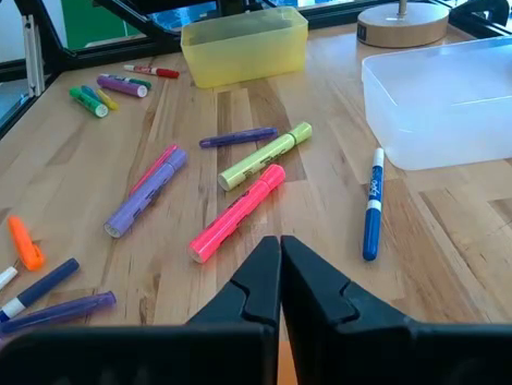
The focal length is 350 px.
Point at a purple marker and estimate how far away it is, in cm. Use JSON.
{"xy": [119, 223], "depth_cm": 30.4}
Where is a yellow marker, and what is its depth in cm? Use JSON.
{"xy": [105, 97], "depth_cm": 54.4}
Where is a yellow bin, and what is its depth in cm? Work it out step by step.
Pixel: (240, 47)
Edges: (185, 58), (307, 35)
Size in pixels = sqrt((307 - 185)^2 + (58 - 35)^2) = 124 px
Physical size: about 18.0 cm
Distance from the camera = focal length * physical size / size in pixels = 350 * 18.0 / 124 = 50.8 cm
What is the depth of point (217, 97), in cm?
50.7
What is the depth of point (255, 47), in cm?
51.4
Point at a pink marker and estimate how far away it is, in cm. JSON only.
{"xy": [204, 244], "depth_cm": 27.1}
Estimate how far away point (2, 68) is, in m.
0.710
